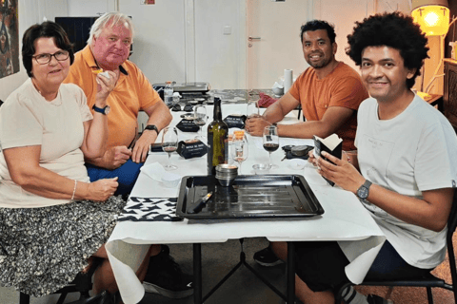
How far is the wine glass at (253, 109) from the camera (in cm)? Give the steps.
Opposite edges: (252, 101), (252, 117)
True size: about 9.8 cm
Apparent size = 117 - 101 = 16 px
Focal length: about 500 px
Distance = focal length * true size / apparent size = 500 * 9.8 / 16 = 306.2 cm
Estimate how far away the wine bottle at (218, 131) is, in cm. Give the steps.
Opposite edges: (215, 97), (215, 173)
True size: about 33.4 cm
Apparent size = 173 - 97 = 76 px
Distance = focal length * true size / apparent size = 500 * 33.4 / 76 = 219.7 cm
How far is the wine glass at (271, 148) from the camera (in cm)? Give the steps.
Opposite edges: (269, 125), (270, 168)
True size: about 19.5 cm
Apparent size = sqrt((270 - 269)^2 + (168 - 125)^2) = 43 px
Distance = focal length * true size / apparent size = 500 * 19.5 / 43 = 226.7 cm
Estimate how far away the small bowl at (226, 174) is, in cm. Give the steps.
Opposite edges: (226, 163), (226, 186)
True size: about 9.2 cm
Apparent size = 186 - 163 = 23 px
Distance = focal length * true size / apparent size = 500 * 9.2 / 23 = 200.0 cm
